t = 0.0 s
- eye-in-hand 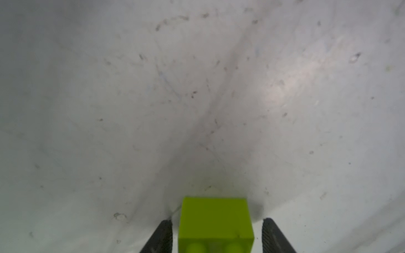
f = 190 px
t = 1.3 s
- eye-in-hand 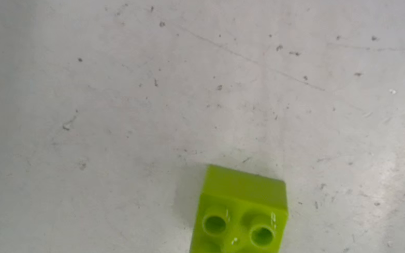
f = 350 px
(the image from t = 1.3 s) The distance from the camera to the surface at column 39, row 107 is 130 mm.
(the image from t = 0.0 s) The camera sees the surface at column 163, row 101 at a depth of 64 mm.
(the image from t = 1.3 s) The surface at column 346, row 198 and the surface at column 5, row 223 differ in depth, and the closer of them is the surface at column 346, row 198.
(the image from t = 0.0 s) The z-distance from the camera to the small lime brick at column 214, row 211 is 82 mm.
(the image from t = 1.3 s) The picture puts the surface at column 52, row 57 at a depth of 122 mm.
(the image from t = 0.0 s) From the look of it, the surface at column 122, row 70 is 59 mm from the camera.
